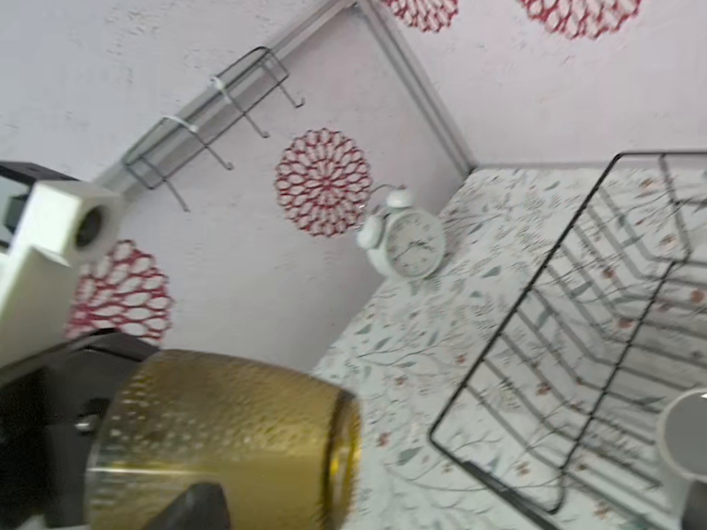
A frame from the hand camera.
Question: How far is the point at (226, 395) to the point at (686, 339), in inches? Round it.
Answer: 16 inches

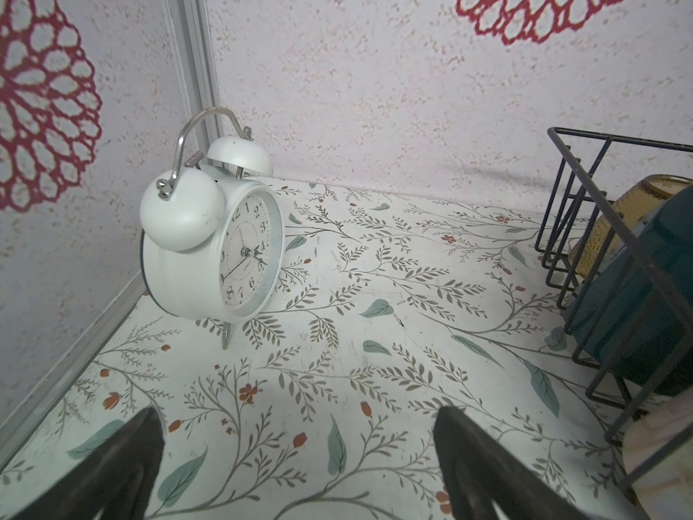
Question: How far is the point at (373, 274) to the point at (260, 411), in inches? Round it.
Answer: 6 inches

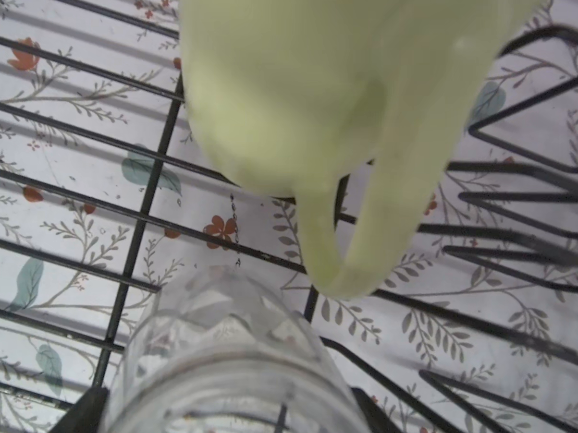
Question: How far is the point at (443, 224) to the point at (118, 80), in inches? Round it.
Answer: 7 inches

